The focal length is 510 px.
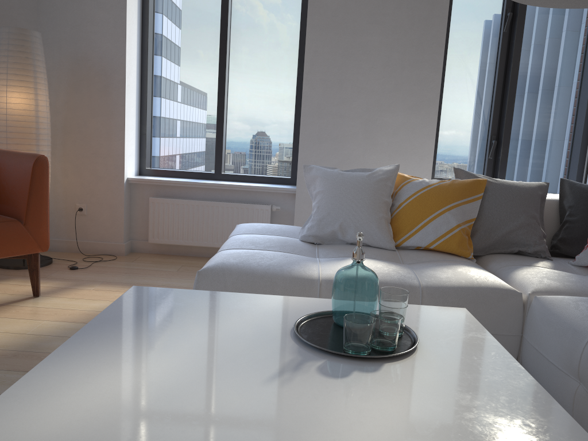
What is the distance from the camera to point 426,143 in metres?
3.76

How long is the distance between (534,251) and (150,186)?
9.10ft

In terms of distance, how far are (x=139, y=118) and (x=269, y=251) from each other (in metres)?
2.25

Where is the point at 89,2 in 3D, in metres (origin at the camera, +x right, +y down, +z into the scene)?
(-1.47, -1.57, 3.66)

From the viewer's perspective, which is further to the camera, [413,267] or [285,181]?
[285,181]

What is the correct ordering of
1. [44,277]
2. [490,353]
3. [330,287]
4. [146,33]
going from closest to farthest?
1. [490,353]
2. [330,287]
3. [44,277]
4. [146,33]

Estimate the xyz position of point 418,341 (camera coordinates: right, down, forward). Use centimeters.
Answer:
(32, 31, 131)

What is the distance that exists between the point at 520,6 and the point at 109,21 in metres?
3.09

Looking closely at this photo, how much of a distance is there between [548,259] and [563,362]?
101 cm

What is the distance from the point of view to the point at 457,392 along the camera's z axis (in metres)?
1.07

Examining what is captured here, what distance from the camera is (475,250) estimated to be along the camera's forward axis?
2.66 metres

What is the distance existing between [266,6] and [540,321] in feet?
10.6

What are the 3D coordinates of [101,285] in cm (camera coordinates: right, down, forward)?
(-118, 40, 314)

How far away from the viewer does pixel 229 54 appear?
414 centimetres

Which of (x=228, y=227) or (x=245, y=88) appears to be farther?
(x=245, y=88)

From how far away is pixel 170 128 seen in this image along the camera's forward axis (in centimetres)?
424

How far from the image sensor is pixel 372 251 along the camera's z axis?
2.54m

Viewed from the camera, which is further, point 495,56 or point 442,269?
point 495,56

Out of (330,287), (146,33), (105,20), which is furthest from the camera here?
(146,33)

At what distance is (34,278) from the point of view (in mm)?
2829

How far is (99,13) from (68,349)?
322cm

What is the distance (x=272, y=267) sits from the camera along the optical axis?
6.96 feet

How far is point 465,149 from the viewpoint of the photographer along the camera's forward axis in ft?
13.8
